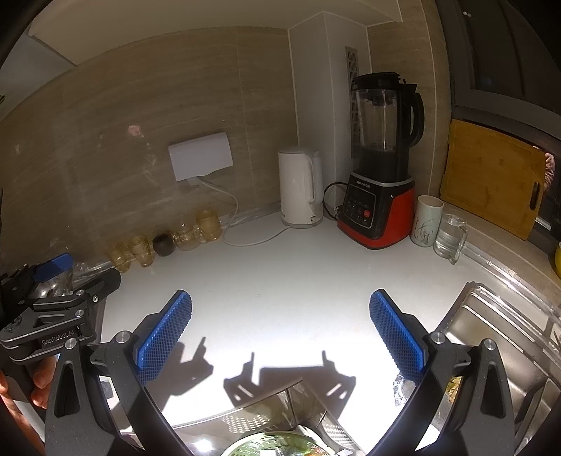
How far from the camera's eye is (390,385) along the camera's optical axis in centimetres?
25.2

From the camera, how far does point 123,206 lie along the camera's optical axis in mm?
561

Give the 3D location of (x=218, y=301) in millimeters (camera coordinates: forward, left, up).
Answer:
(470, 141, -165)

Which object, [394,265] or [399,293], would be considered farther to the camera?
[394,265]

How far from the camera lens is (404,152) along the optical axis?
46.6 centimetres

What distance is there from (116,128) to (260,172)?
0.525 metres

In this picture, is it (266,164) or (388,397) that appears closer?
(388,397)

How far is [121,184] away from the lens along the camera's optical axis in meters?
0.529

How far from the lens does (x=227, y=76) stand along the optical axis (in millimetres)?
548

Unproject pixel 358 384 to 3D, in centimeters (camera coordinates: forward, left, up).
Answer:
(27.0, -13.0, -25.2)

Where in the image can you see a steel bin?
(266, 417)

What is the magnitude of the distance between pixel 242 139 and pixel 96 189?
520 millimetres

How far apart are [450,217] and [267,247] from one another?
21.66 inches

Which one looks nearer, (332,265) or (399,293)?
(399,293)

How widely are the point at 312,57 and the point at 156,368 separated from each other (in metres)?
0.789

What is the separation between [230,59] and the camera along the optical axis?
521mm

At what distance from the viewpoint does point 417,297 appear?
40.3cm

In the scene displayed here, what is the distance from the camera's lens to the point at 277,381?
0.975 feet
